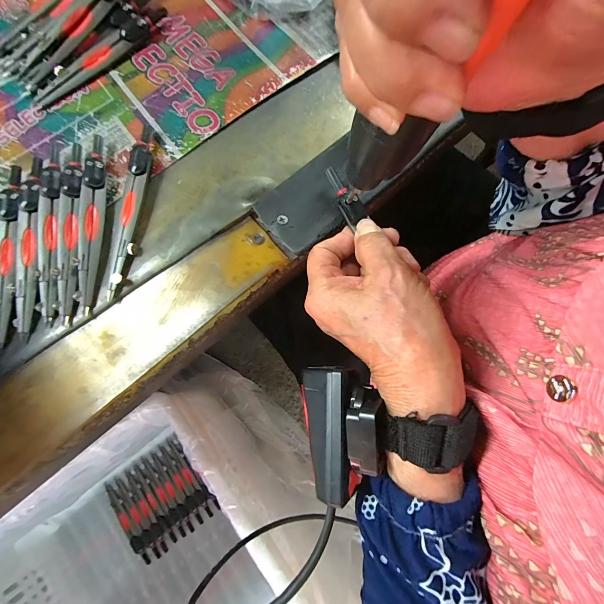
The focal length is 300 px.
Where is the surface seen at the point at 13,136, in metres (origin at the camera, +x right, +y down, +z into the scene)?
(-0.222, -0.127, 0.233)

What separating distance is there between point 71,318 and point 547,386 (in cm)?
27.7

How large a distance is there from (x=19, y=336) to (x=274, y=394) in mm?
666

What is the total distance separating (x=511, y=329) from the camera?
0.611 feet

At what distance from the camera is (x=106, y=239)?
21.3 cm

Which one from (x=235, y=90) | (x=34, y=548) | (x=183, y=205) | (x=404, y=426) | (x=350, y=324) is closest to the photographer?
(x=404, y=426)

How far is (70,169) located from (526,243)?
0.332m

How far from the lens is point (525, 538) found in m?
0.123

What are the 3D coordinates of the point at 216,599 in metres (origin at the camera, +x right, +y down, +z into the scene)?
(-0.121, 0.421, 0.430)

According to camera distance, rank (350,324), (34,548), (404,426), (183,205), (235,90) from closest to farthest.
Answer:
1. (404,426)
2. (350,324)
3. (183,205)
4. (235,90)
5. (34,548)

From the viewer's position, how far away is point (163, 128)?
0.234 meters

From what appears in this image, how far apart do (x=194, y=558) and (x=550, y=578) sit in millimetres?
496

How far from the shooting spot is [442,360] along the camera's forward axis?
0.465ft

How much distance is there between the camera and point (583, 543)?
4.08 inches

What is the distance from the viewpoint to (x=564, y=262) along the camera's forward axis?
17.0cm

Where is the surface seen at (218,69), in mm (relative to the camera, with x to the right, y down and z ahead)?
(-68, -188, 246)

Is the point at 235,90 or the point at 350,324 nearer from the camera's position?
the point at 350,324

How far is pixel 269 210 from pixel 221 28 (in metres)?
0.177

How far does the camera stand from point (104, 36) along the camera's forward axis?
0.244 meters

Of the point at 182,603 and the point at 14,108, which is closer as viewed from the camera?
the point at 14,108

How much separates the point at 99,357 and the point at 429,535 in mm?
211

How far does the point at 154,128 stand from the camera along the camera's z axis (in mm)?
234
